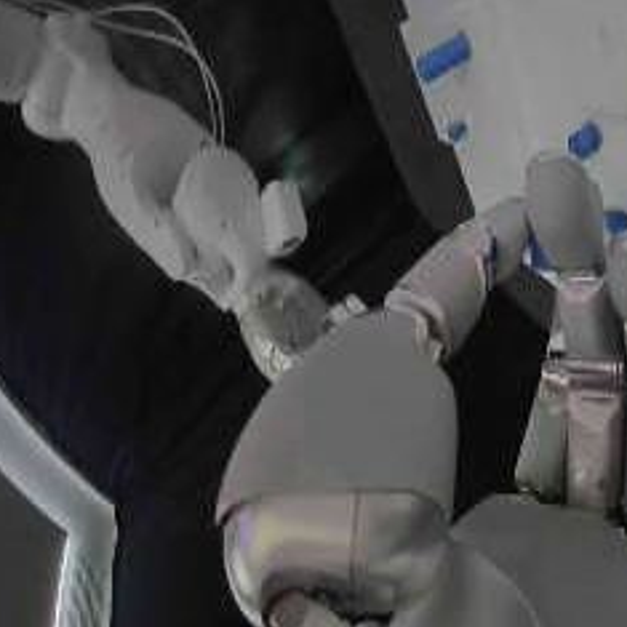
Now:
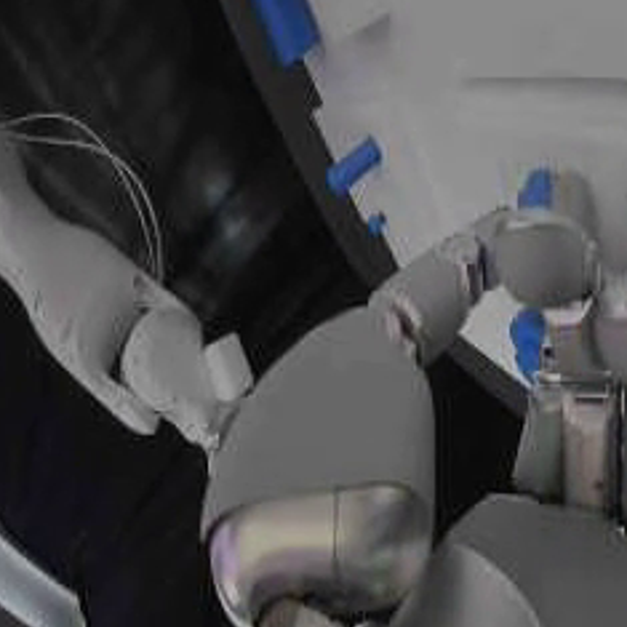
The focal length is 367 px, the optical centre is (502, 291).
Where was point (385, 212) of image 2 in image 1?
[466, 119]
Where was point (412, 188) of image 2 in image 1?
[499, 82]
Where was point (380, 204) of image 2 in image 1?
[463, 108]
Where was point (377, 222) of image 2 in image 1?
[455, 135]
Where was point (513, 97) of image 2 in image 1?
out of view
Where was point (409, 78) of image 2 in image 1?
out of view
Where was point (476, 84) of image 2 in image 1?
out of view
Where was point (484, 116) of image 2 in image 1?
out of view
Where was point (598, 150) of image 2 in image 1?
out of view
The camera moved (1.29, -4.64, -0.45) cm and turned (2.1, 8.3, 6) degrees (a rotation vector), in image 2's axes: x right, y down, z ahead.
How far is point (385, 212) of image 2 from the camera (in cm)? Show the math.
Match in image 1: (466, 119)
Lens distortion: too large to triangulate
Estimated depth ≈ 29.8 cm
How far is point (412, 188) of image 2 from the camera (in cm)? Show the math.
Match in image 1: (499, 82)
Lens distortion: too large to triangulate
Estimated depth ≈ 23.8 cm
